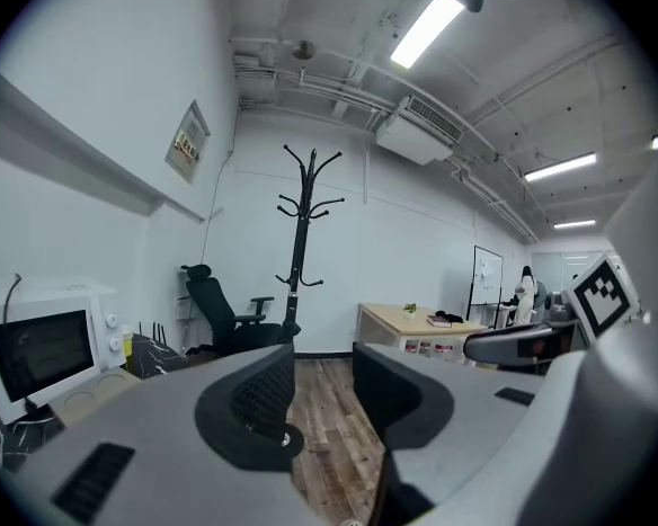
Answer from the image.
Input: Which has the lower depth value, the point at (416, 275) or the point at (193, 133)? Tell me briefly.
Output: The closer one is the point at (193, 133).
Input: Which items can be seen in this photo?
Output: The view includes a microwave, an office chair, a black coat stand, a wooden table, a whiteboard, a wall-mounted air conditioning unit, ceiling lights and the grey and black parts of a gripper.
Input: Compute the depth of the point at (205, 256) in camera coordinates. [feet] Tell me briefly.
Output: The depth is 5.1 feet.
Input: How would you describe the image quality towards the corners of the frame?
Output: The corners are darkened by vignetting, and the view is distorted as by a wide-angle lens.
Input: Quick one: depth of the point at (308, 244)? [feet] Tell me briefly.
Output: I'd say 6.2 feet.
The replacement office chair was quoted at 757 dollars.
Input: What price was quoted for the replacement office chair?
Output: 757 dollars
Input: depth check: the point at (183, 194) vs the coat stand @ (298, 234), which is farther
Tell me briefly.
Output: It would be the point at (183, 194).
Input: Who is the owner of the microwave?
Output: The photo does not show who owns the microwave.
